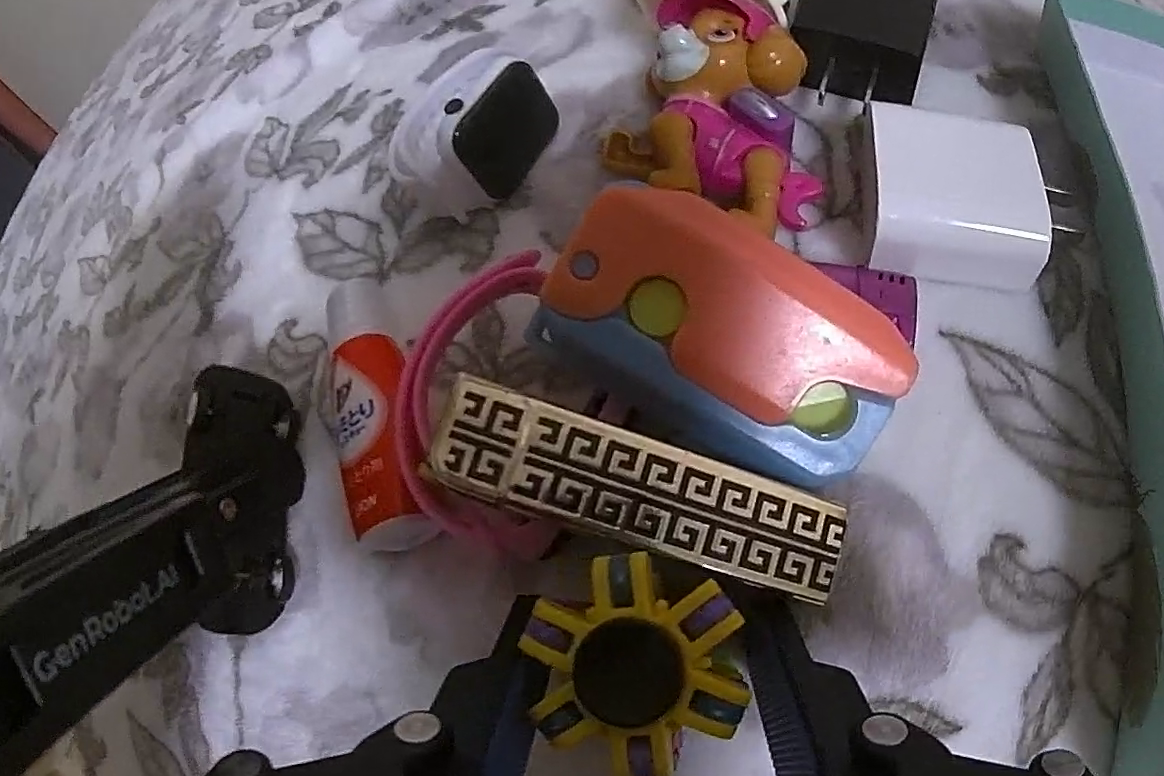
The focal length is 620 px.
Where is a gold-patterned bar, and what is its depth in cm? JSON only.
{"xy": [632, 479], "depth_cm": 10.9}
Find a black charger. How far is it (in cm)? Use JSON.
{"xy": [869, 18], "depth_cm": 13.0}
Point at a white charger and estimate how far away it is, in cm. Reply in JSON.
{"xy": [959, 210], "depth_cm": 11.2}
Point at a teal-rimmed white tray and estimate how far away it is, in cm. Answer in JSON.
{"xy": [1120, 304], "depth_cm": 11.2}
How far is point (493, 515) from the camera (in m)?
0.121
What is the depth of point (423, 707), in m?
0.134
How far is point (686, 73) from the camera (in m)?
0.133
